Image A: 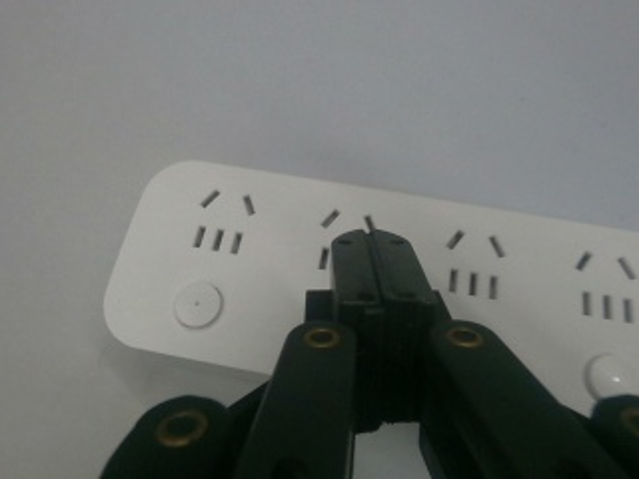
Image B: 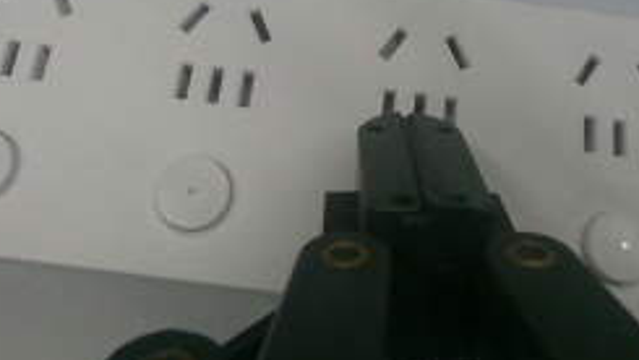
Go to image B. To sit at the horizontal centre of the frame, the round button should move right.
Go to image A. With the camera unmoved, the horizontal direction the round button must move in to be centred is right.
